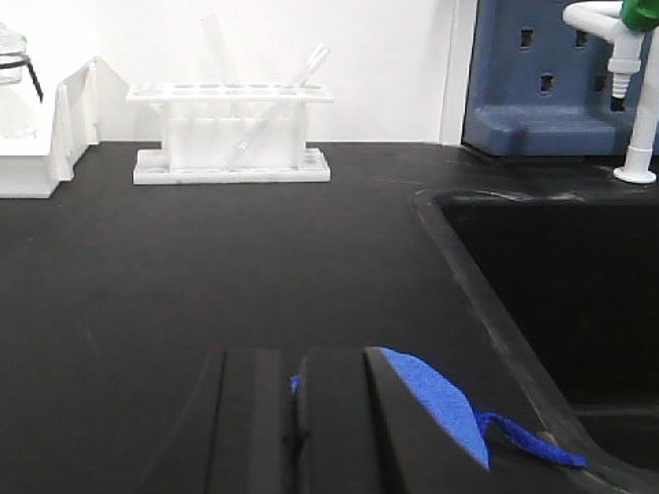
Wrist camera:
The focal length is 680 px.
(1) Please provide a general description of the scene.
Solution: The view shows a black worktop that appears to be in a laboratory, with white equipment along the back and a black sink on the right. A blue panel and a white tap stand behind the sink. In the foreground, dark gripper fingers partly cover a blue object beside a blue strip.
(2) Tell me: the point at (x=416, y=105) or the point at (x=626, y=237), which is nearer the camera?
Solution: the point at (x=626, y=237)
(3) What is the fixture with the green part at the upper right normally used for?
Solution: Dispensing water
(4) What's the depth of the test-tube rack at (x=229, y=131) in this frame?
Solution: 76 cm
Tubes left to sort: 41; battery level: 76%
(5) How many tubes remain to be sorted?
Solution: 41 tubes
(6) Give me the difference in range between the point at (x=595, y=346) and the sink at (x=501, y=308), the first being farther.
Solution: 29 cm
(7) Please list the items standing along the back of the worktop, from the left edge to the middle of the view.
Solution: There is a white holder with a clear container, followed by a white rack holding clear tubes.
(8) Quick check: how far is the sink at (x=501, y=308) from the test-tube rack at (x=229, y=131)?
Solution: 37 cm
